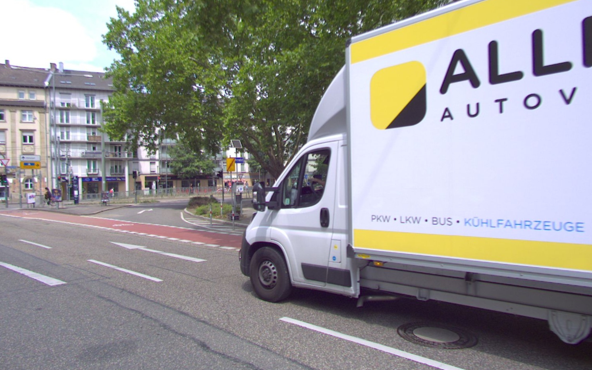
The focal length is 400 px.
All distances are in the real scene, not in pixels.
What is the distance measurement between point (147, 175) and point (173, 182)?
17.0 feet

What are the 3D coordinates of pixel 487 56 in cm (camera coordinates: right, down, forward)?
(156, -102, 330)

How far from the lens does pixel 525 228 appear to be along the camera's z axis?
10.1 feet

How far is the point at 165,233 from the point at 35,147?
63475 mm

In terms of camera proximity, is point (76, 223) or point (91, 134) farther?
point (91, 134)

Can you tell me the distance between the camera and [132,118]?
1129 inches

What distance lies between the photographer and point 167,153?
77.2 m

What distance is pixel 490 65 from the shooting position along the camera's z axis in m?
3.28

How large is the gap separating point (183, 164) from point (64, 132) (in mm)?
20220

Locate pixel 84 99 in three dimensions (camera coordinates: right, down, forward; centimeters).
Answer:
(-3673, -1452, 6744)

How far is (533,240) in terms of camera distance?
307 centimetres

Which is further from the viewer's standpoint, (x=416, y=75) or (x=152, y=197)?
(x=152, y=197)

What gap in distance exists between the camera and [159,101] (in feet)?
90.3

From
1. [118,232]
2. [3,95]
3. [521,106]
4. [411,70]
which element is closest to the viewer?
[521,106]

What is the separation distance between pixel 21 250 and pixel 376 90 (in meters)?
10.1

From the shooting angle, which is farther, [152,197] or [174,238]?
[152,197]

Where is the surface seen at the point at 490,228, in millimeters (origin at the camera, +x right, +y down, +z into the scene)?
(1574, 343, 3271)

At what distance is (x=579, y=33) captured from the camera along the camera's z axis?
2.90 metres

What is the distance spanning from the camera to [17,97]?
63008mm

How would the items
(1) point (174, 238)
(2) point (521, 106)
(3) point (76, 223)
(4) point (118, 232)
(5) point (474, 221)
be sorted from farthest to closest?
(3) point (76, 223)
(4) point (118, 232)
(1) point (174, 238)
(5) point (474, 221)
(2) point (521, 106)

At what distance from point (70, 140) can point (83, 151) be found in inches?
99.2

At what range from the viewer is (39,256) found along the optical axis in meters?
9.05

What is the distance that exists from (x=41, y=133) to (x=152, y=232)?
62960 mm
